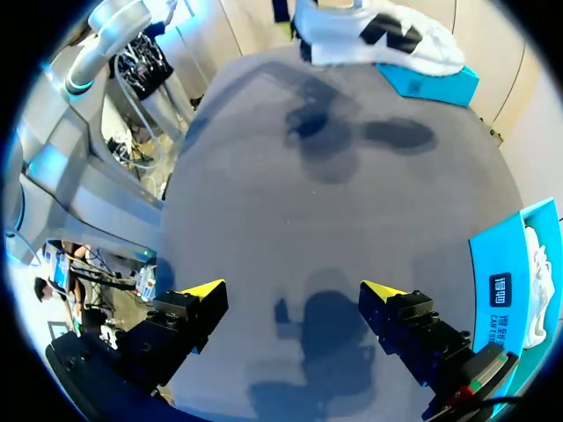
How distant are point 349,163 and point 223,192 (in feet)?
0.826

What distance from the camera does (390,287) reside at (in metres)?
0.238

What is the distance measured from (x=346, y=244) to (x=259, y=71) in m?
0.678

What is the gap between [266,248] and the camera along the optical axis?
0.294m

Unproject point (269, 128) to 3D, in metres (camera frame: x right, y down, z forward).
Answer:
(-0.055, -0.202, 0.390)

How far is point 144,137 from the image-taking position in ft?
6.562

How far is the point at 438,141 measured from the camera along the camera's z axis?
1.003ft

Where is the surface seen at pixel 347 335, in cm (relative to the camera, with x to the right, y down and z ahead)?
(7.9, 17.7, 22.5)

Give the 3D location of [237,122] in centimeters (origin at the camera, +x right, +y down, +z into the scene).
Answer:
(-14.4, -24.4, 42.2)

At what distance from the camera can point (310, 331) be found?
23.7cm

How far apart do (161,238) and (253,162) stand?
27.4 centimetres

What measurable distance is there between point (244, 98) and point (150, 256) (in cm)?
76.9

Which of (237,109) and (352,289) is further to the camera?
(237,109)

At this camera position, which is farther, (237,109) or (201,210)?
(237,109)

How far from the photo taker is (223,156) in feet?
1.270

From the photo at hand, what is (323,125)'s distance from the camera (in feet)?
1.202

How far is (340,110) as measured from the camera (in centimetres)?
37.7

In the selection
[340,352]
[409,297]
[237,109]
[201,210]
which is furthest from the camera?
[237,109]

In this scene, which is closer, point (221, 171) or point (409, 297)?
point (409, 297)

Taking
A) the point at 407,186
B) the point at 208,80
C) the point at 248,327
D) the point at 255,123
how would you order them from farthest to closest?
the point at 208,80 → the point at 255,123 → the point at 407,186 → the point at 248,327

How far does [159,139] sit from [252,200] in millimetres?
2526

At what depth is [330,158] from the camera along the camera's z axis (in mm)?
332

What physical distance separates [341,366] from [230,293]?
21.8 cm
